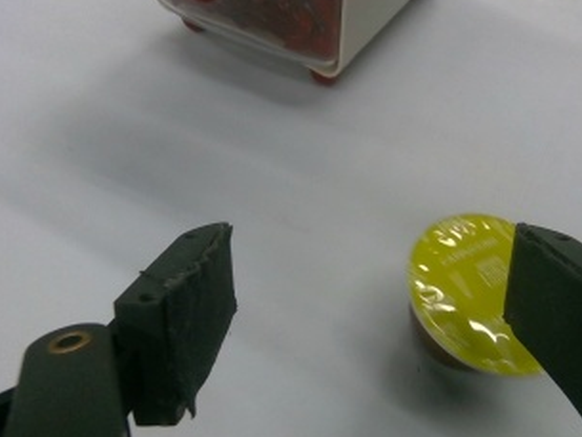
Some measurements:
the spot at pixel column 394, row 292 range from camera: 15.9 cm
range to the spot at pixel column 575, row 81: 22.5 cm
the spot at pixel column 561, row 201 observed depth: 17.9 cm
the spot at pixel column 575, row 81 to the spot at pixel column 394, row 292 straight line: 17.8 cm
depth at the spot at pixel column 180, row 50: 24.8 cm
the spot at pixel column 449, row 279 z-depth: 13.2 cm
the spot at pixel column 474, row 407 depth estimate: 13.5 cm
